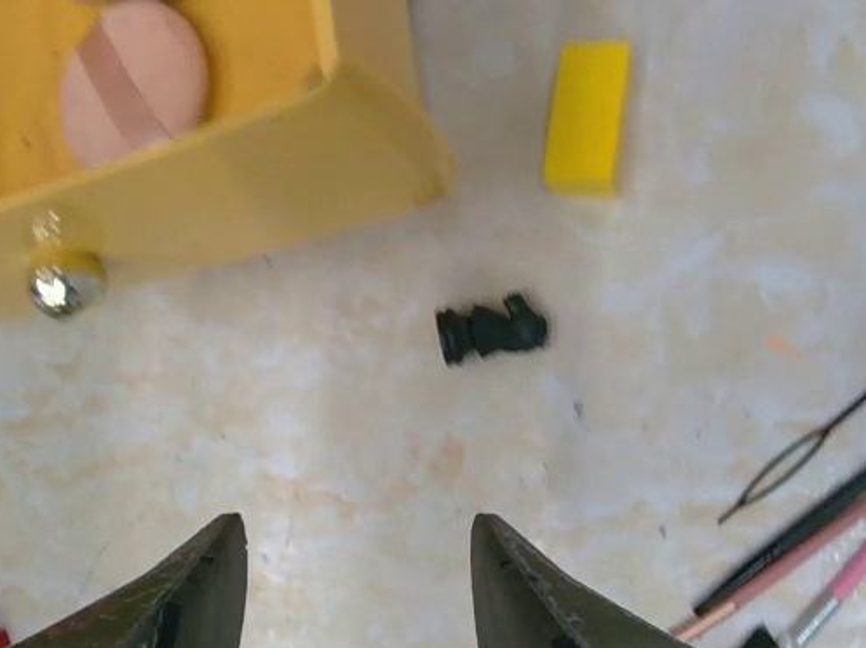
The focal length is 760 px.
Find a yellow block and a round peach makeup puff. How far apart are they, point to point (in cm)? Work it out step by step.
Yellow block: pixel (581, 166), depth ≈ 27.3 cm
Round peach makeup puff: pixel (135, 86), depth ≈ 24.2 cm
Difference in the image plane ≈ 15.3 cm
Depth difference = 27.3 − 24.2 = 3.1 cm
Straight-line distance = √(difference in the image plane² + depth difference²) = √(15.3² + 3.1²) = 15.6 cm
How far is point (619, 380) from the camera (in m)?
0.292
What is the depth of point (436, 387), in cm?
32.1
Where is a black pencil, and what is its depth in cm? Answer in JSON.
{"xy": [816, 518], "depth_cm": 26.4}
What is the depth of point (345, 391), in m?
0.337
